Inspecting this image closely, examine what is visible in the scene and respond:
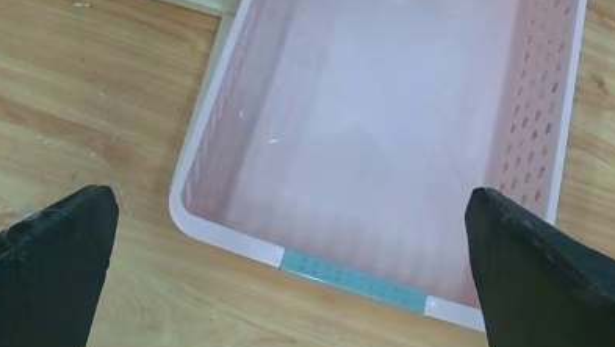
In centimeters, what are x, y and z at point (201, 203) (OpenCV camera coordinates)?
(-6.5, 1.8, 41.9)

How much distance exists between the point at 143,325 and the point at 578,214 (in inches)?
12.11

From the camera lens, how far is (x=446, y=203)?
1.526 feet

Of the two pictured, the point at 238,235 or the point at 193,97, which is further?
the point at 193,97

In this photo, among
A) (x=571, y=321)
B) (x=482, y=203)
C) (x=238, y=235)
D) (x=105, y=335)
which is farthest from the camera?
(x=105, y=335)

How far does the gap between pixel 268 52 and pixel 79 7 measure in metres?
0.13

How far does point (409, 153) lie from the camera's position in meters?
0.47

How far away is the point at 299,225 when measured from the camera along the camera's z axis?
44.1 centimetres

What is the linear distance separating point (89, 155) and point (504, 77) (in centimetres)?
30.0

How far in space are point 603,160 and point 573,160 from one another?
0.99 inches

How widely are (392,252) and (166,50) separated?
0.20 metres

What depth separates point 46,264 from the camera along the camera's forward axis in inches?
4.48

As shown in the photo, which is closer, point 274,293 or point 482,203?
point 482,203

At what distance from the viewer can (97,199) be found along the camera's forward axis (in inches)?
5.53

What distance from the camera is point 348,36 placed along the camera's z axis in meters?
0.48

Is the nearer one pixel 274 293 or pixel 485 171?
pixel 274 293

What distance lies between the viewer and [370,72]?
47.8 cm

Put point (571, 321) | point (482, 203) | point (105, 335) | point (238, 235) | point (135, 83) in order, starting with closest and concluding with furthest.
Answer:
point (571, 321) < point (482, 203) < point (238, 235) < point (105, 335) < point (135, 83)

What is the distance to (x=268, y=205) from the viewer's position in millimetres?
440

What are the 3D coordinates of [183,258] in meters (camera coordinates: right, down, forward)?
(-0.076, 0.052, 0.421)

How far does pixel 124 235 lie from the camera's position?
16.42 inches

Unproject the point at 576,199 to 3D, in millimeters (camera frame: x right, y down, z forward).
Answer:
(195, 18, 487)

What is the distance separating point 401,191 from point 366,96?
0.07m
